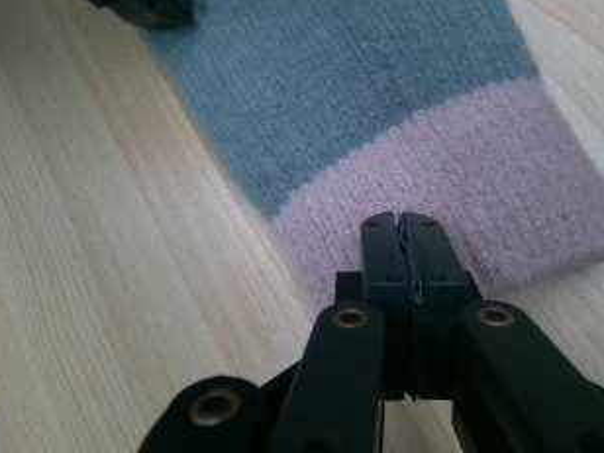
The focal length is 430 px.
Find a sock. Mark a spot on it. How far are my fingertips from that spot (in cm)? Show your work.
Where the fingertips would meet: pixel (395, 242), depth ≈ 11.2 cm
Sock: pixel (373, 108), depth ≈ 13.3 cm
Ahead = object depth − fingertip depth = 13.3 − 11.2 = 2.1 cm
Right of the fingertips ≈ -0.5 cm
Down from the fingertips ≈ -4.0 cm
Distance = √(ahead² + right² + down²) = √(2.1² + (-0.5)² + (-4.0)²) = 4.5 cm
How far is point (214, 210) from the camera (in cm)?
13.8
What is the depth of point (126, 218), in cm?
14.4
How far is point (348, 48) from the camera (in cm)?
13.7
